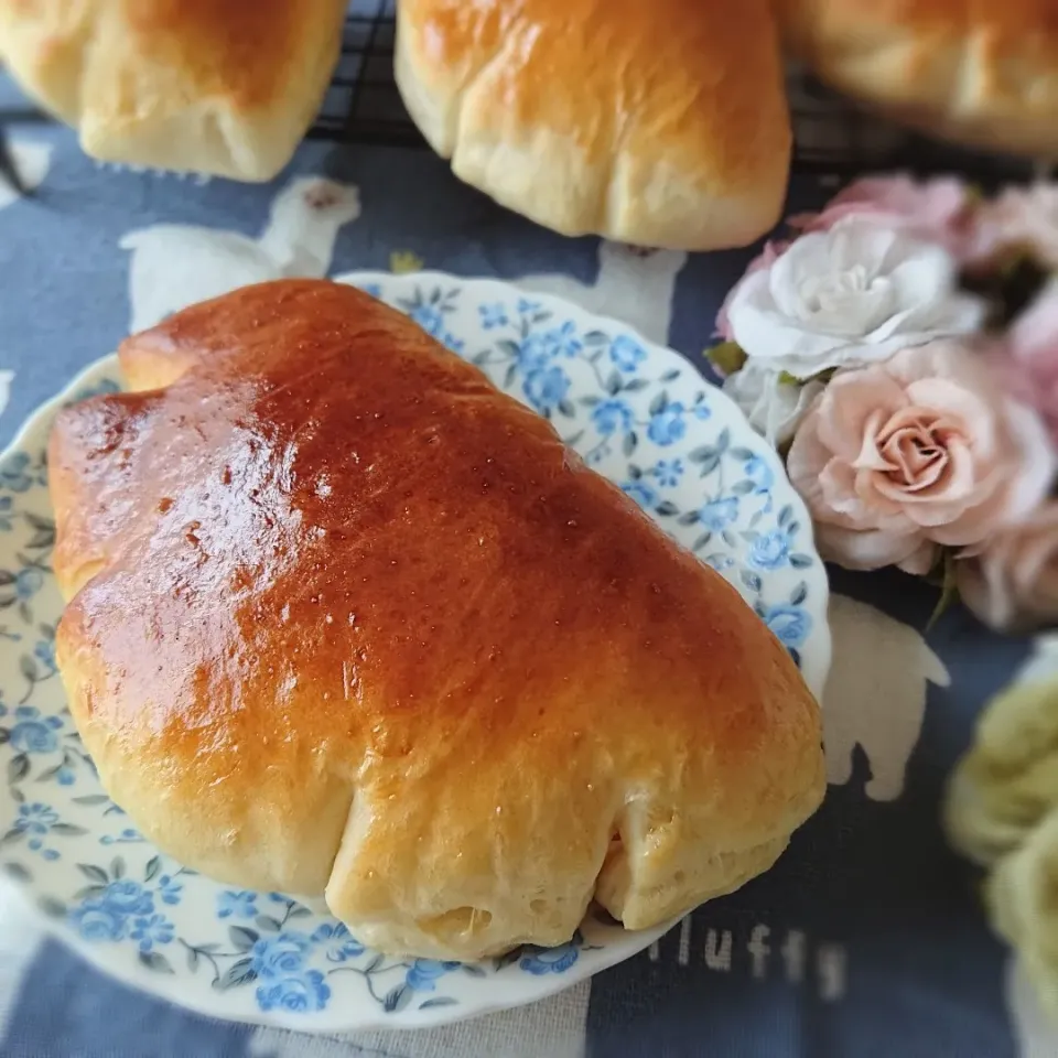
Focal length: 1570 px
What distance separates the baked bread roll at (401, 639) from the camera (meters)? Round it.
0.25 m
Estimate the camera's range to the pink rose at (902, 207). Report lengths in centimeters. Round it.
30 cm
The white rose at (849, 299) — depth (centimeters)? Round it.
29 cm
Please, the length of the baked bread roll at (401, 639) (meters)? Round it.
0.13 m
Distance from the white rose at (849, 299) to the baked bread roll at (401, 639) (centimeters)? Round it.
11 cm
